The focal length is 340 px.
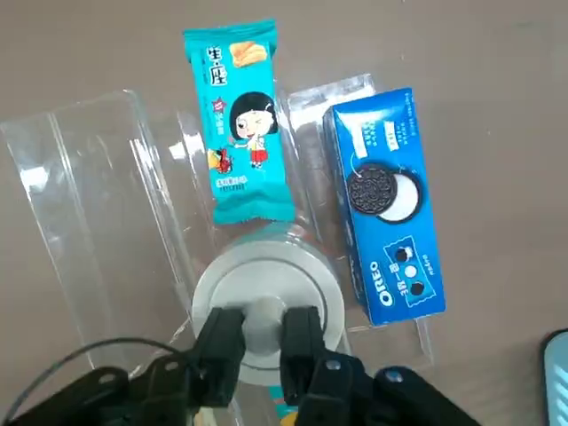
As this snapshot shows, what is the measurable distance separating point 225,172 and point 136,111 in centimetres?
17.0

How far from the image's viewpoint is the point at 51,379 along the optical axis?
362 millimetres

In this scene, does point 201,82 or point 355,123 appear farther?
point 355,123

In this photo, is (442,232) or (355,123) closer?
(355,123)

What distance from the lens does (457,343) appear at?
366 millimetres

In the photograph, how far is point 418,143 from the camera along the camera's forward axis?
25.2 centimetres

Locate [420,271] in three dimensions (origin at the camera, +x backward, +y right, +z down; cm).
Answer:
(-26.5, 10.3, 4.2)

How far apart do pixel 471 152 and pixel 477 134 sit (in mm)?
18

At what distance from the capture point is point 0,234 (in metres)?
0.338

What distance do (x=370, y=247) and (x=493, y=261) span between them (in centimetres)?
17.7

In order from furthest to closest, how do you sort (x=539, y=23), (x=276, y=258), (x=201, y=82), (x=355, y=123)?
1. (x=539, y=23)
2. (x=355, y=123)
3. (x=201, y=82)
4. (x=276, y=258)

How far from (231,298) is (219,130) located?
103 millimetres

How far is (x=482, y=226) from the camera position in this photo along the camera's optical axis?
349mm

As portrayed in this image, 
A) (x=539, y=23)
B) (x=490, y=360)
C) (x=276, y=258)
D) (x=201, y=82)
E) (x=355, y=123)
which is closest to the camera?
(x=276, y=258)

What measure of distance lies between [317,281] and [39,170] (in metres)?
0.311

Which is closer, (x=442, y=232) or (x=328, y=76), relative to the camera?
(x=328, y=76)

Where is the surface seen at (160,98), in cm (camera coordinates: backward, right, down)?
(-32.3, -11.9, -11.1)

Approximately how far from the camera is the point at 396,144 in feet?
0.826

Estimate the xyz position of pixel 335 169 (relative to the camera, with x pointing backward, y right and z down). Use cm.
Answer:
(-28.3, 4.0, -3.9)

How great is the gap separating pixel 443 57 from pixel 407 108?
12.2cm

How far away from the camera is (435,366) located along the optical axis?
0.369 metres

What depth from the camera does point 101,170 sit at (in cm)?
33.1

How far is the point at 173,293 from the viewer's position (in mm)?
350
